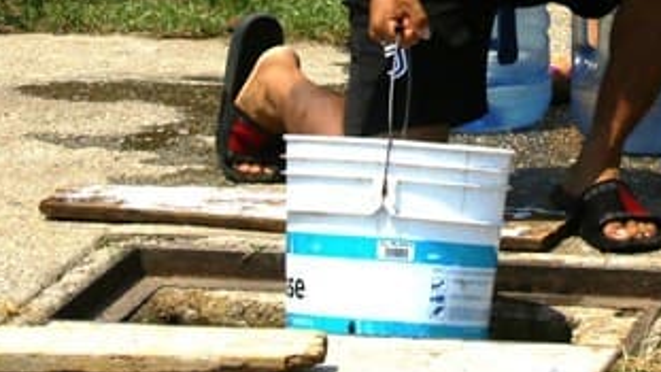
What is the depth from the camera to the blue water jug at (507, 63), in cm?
599.2
